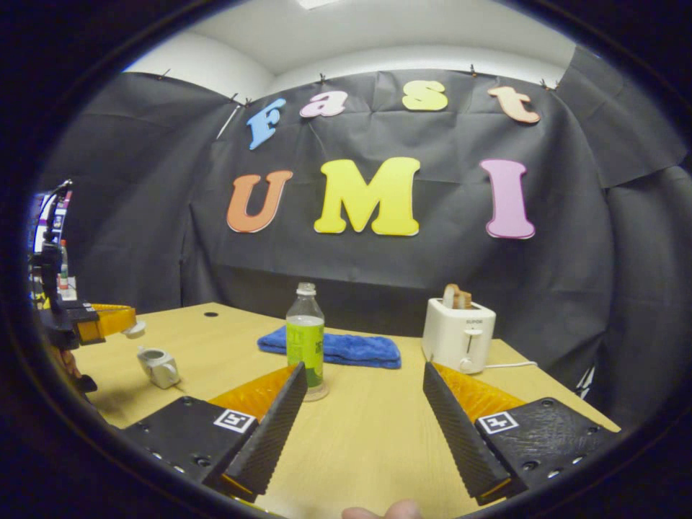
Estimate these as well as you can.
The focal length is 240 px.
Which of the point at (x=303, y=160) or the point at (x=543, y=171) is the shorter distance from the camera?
point at (x=543, y=171)
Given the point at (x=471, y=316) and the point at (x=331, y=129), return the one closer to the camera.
point at (x=471, y=316)
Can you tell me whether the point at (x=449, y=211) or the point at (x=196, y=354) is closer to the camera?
point at (x=196, y=354)
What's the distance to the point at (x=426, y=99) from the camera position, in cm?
73.6
